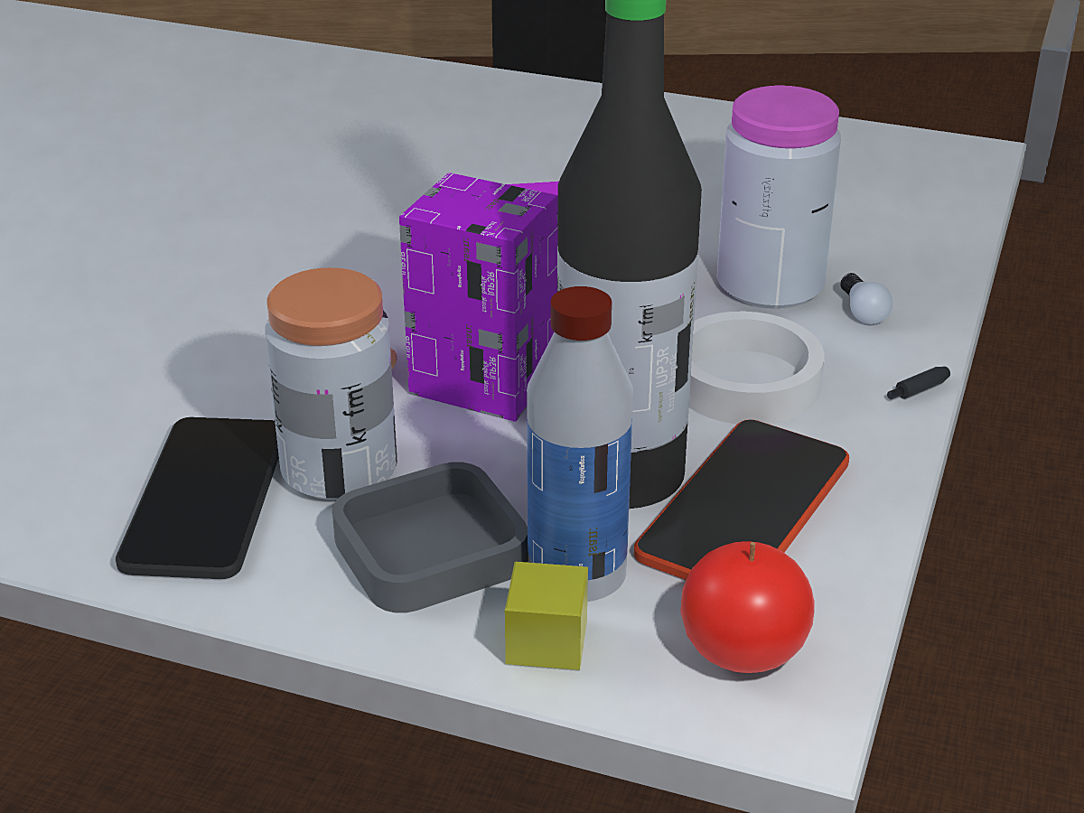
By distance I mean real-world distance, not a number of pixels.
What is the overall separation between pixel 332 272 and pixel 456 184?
0.116 metres

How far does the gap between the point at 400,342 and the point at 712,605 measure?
0.367 meters

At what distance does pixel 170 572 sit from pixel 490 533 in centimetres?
17.6

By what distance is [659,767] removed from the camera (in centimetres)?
80.8

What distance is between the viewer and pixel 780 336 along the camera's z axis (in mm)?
1078

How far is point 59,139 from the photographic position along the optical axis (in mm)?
1359

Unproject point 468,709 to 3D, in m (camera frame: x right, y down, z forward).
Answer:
(-0.037, 0.151, 0.832)

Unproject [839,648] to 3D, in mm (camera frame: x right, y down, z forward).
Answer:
(153, 125, 858)

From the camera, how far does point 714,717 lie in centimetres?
81.7

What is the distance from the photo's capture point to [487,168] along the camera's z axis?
1.315 m

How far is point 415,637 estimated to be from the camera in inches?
34.07

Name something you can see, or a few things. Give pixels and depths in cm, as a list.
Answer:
- bottle (580, 444): 82.9 cm
- phone (743, 496): 95.1 cm

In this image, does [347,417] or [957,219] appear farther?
[957,219]

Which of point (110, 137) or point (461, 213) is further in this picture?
point (110, 137)

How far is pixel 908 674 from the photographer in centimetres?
190.1

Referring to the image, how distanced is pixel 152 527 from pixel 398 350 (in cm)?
23.2

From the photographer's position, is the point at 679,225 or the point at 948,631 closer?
the point at 679,225

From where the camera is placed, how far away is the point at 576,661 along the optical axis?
0.841m
